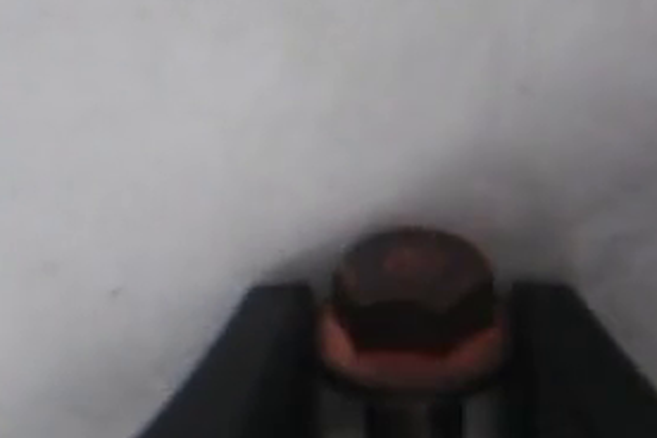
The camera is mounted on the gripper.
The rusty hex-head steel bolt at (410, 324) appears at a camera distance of 0.11 m.
